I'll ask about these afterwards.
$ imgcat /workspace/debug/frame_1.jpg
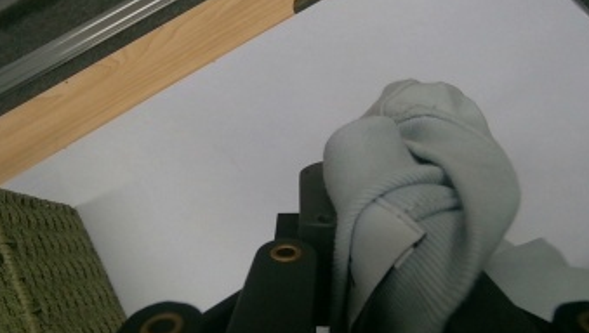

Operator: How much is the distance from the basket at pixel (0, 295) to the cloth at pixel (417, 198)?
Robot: 47.7 cm
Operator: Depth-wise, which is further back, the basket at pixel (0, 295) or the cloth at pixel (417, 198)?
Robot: the basket
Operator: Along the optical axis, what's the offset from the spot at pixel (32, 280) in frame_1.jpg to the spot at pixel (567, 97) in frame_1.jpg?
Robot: 10.8 cm
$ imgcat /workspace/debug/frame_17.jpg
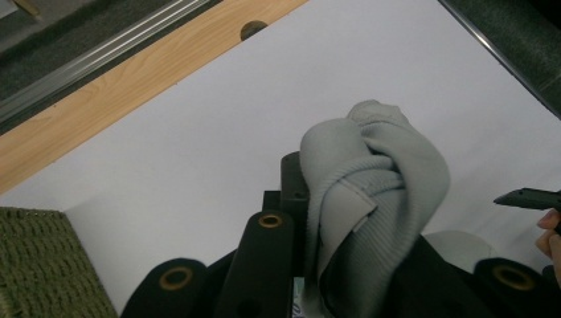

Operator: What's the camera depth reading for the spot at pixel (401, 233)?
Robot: 6.4 cm
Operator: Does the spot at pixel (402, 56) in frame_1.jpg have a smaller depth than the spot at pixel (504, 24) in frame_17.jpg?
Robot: yes
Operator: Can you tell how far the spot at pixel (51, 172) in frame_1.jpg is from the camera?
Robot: 42.7 cm
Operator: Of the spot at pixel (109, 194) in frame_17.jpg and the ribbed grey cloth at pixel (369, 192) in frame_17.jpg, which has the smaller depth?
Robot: the ribbed grey cloth at pixel (369, 192) in frame_17.jpg
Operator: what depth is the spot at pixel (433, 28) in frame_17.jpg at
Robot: 41.5 cm
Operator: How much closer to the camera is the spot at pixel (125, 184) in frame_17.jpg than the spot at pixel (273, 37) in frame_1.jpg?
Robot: 6.5 cm
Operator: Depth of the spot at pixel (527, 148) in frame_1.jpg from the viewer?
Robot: 39.4 cm
